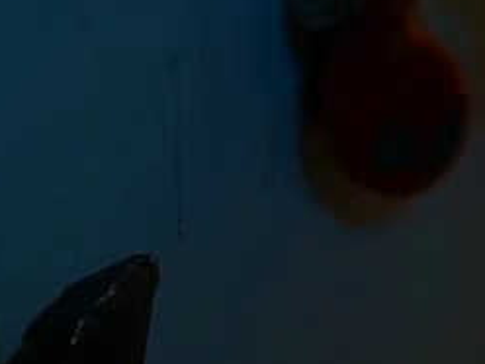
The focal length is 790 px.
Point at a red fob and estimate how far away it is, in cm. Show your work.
Pixel: (386, 102)
Edge pixels: (327, 142), (450, 55)
Size in pixels = sqrt((450 - 327)^2 + (142 - 55)^2) = 151 px
True size: about 3.8 cm
Distance from the camera = focal length * true size / size in pixels = 790 * 3.8 / 151 = 19.9 cm
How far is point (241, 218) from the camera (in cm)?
19.0
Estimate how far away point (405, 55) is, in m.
0.185
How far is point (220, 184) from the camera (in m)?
0.184
